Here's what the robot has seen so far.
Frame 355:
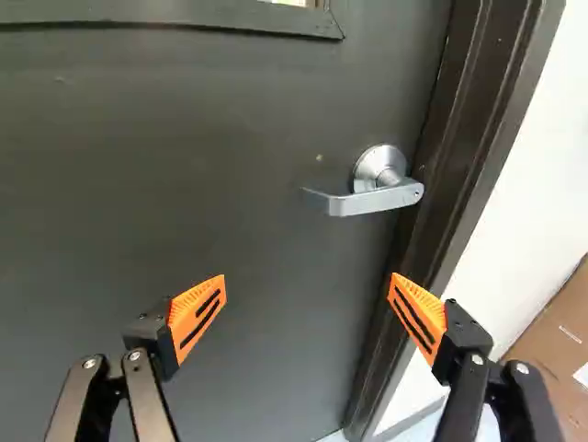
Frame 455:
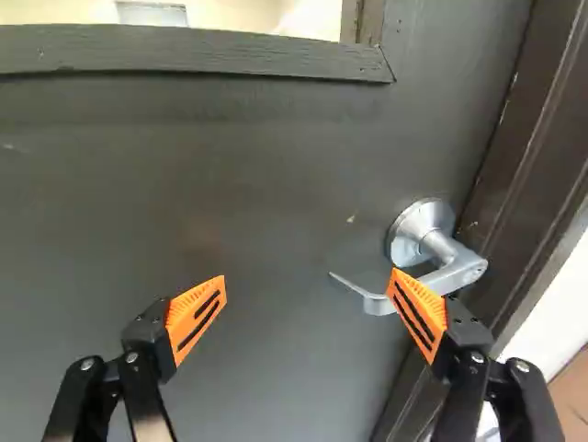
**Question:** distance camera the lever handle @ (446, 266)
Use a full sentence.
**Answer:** The distance from the camera to the lever handle @ (446, 266) comes out to 7.9 in.

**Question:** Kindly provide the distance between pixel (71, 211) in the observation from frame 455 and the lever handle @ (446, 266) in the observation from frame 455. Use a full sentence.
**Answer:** distance from pixel (71, 211) in the observation from frame 455 to the lever handle @ (446, 266) in the observation from frame 455 is roughly 11.7 in

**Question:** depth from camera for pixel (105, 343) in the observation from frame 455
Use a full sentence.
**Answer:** The distance from the camera to pixel (105, 343) in the observation from frame 455 comes out to 7.7 in.

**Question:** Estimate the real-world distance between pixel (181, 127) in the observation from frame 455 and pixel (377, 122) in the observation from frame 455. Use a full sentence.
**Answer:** Pixel (377, 122) in the observation from frame 455 lies at a distance from pixel (181, 127) in the observation from frame 455 of about 5.8 in.

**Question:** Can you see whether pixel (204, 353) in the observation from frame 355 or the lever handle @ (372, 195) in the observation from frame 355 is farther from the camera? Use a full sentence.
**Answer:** Between pixel (204, 353) in the observation from frame 355 and the lever handle @ (372, 195) in the observation from frame 355, the one lying at greater depth is pixel (204, 353) in the observation from frame 355.

